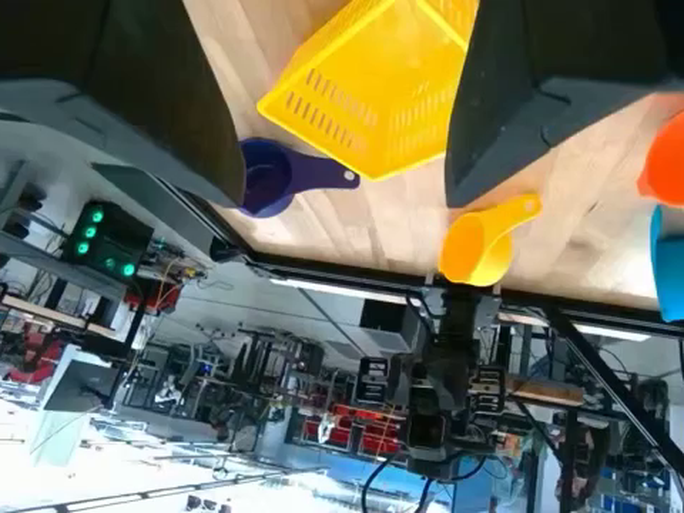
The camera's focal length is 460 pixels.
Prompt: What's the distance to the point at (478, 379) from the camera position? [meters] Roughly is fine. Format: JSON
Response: {"value_m": 0.5}

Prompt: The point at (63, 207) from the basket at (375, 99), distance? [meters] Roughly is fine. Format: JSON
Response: {"value_m": 3.8}

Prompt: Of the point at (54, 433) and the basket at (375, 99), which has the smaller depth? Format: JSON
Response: {"value": "basket at (375, 99)"}

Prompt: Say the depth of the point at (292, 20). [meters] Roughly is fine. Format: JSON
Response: {"value_m": 0.3}

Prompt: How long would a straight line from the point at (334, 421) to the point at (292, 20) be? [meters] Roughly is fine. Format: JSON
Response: {"value_m": 5.2}

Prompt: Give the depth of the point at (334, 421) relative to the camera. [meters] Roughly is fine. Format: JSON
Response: {"value_m": 5.1}

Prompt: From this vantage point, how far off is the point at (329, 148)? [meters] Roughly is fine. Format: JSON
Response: {"value_m": 0.4}

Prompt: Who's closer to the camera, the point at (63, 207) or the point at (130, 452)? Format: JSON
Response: {"value": "point at (63, 207)"}

